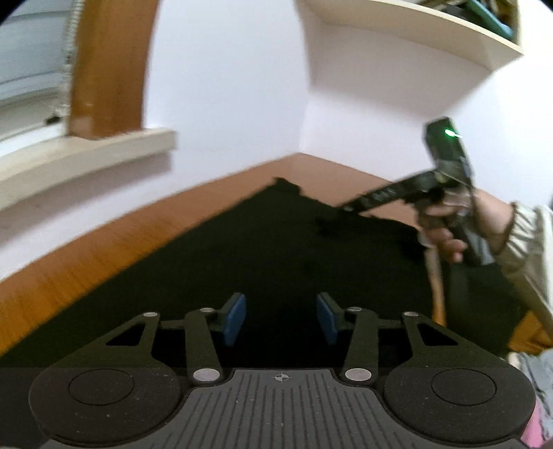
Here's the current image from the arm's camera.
farther object (the spot at (159, 74) | the spot at (255, 46)):
the spot at (255, 46)
farther object (the spot at (142, 69) | the spot at (329, 152)):
the spot at (329, 152)
farther object (the spot at (398, 123) | the spot at (112, 74)):
the spot at (398, 123)
the spot at (309, 133) depth from viewpoint:
79 centimeters
the spot at (329, 152) to the spot at (159, 74) dist:
61 centimeters
